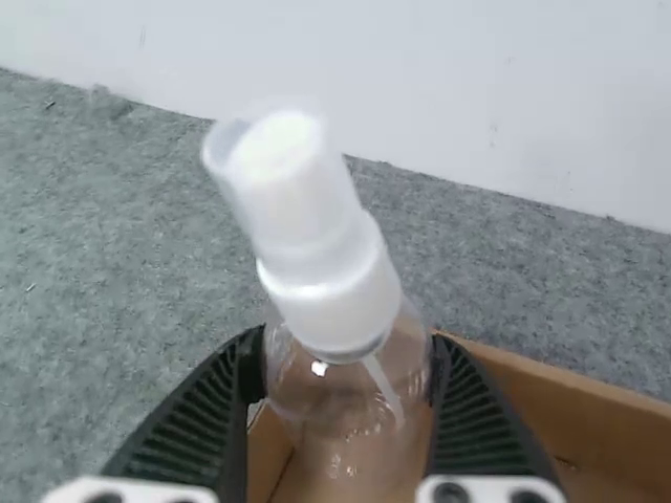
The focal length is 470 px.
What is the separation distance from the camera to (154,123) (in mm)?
328

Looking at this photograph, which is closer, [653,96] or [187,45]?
[653,96]

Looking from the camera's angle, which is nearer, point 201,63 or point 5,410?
point 5,410

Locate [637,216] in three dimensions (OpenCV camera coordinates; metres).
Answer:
(0.152, -0.019, 0.247)

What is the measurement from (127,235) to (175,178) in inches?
1.91

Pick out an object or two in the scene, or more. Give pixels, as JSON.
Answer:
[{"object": "capped bottle", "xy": [314, 274]}]

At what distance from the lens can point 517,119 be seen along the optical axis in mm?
239

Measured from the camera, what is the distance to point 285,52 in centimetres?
26.8

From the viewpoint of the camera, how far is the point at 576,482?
16.8 cm

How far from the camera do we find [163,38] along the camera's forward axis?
0.297 metres

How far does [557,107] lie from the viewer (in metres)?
0.227

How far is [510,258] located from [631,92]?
0.091 metres

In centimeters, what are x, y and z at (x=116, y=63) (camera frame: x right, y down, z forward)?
(-15.9, -13.1, 32.9)

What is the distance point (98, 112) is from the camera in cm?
33.7

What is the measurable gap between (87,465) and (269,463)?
78 mm

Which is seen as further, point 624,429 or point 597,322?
point 597,322

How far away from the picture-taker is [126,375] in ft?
0.679

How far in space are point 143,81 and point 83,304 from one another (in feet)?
0.576
